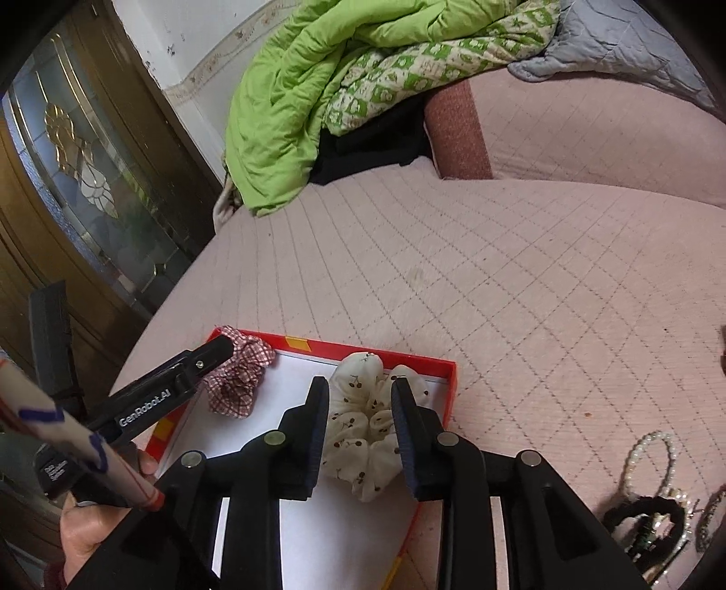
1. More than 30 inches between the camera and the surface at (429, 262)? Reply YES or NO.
NO
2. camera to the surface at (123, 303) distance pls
Around 0.681 meters.
